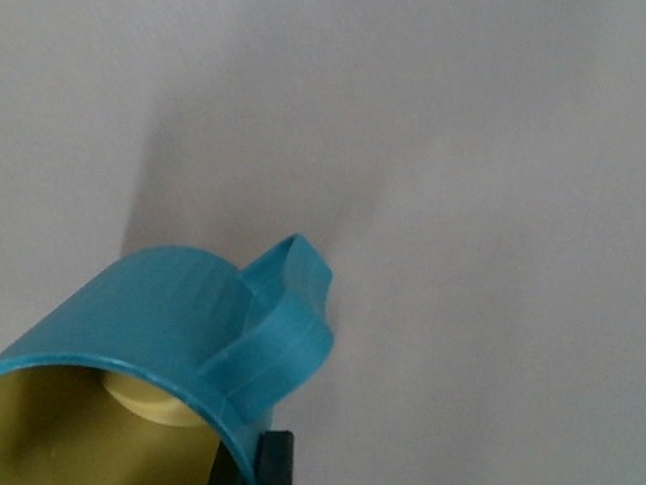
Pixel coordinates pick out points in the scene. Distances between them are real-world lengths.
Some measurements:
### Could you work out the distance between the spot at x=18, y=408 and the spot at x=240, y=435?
My estimate is 3.0 inches.

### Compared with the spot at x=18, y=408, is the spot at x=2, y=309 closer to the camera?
nope

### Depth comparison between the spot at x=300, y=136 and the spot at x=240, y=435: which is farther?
The spot at x=300, y=136, it's more distant.

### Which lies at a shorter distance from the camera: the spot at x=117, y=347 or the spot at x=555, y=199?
The spot at x=117, y=347 is nearer the lens.

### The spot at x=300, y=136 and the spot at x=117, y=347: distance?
My estimate is 4.9 inches.

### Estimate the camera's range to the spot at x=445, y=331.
About 9.8 inches from the camera.

